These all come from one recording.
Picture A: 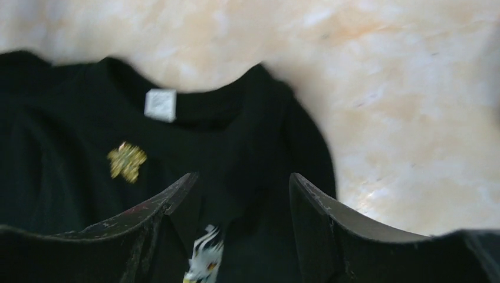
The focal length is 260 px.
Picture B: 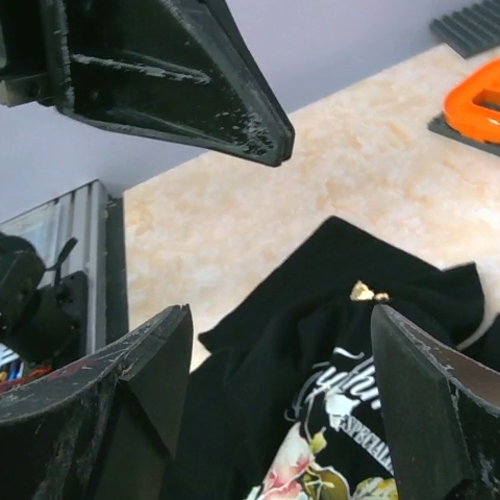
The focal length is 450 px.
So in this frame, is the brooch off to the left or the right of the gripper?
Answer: Right.
